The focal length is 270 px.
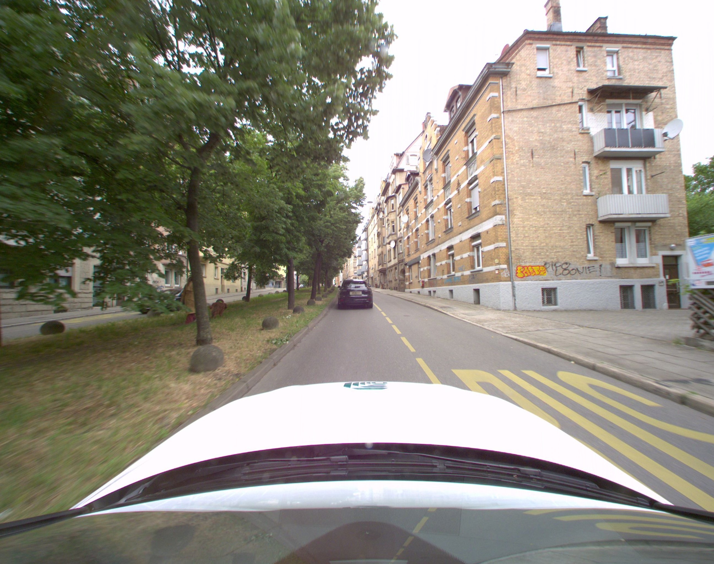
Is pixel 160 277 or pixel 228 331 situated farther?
pixel 228 331

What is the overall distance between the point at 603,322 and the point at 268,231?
41.9 feet

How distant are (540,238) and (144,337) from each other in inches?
643

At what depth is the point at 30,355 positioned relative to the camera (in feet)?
17.5

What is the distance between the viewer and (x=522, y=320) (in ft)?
31.3

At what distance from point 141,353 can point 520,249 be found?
14.7m

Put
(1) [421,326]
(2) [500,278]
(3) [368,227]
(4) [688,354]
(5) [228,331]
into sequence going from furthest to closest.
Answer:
(3) [368,227] → (2) [500,278] → (1) [421,326] → (5) [228,331] → (4) [688,354]

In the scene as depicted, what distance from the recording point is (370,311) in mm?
13636

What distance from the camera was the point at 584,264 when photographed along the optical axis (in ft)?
43.3

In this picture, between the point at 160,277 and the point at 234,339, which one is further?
the point at 234,339

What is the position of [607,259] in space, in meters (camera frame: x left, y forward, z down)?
(-12.24, 13.31, -1.06)

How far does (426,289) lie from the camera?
2453cm

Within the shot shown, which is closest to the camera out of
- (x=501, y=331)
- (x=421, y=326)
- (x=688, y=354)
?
(x=688, y=354)

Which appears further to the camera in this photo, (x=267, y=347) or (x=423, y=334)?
(x=423, y=334)

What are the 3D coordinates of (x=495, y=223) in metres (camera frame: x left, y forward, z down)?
(-6.57, 13.19, -2.76)

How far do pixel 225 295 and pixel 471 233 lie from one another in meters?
33.0

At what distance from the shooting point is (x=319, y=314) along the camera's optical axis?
11784 mm

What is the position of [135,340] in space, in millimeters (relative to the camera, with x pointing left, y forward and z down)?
(5868, 6911, 1541)

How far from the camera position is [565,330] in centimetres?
751

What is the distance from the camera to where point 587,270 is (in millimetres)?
13209

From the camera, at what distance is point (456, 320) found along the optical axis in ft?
34.8

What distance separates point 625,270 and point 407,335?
1339 cm

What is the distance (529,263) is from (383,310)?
7492 mm
